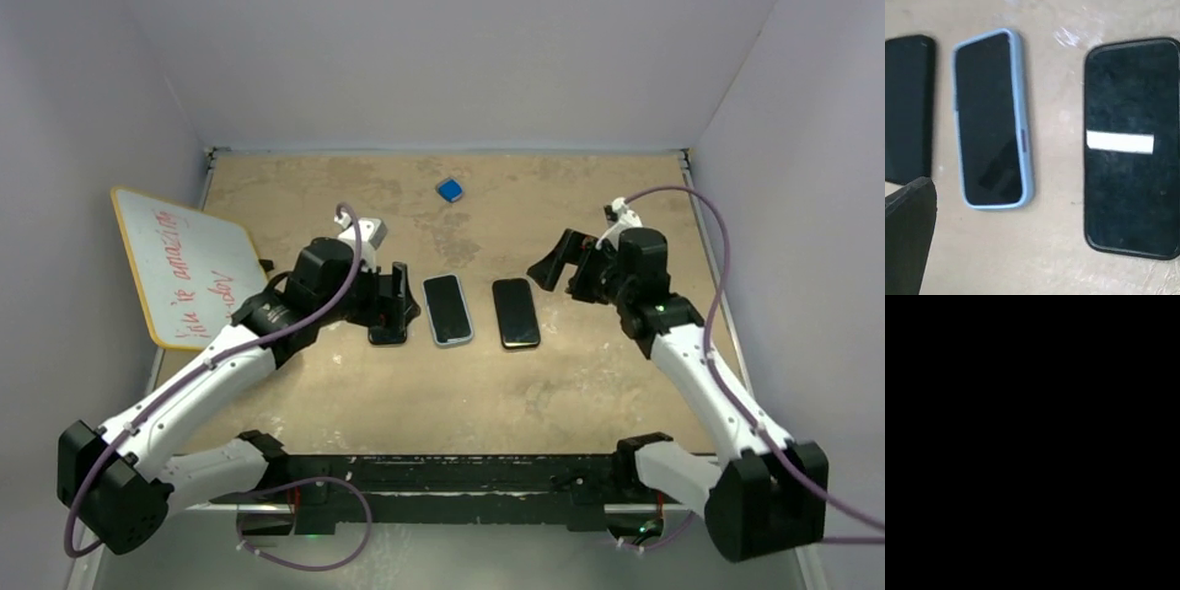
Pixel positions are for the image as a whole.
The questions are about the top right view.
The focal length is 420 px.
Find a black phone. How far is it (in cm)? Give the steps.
Pixel: (1135, 195)
Edge pixels: (1135, 41), (1135, 256)
Size in pixels = 256 - 41 = 215 px
Actual size ≈ 15.0 cm
Depth = focal length × actual size / size in pixels = 420 × 15.0 / 215 = 29.3 cm
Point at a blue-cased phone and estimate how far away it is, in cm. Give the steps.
Pixel: (990, 120)
Edge pixels: (984, 34), (998, 209)
Size in pixels = √((998 - 984)² + (209 - 34)²) = 176 px
Actual size ≈ 15.3 cm
Depth = focal length × actual size / size in pixels = 420 × 15.3 / 176 = 36.5 cm
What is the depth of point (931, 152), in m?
0.414
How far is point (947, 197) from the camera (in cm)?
40.5
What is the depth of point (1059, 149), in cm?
33.8
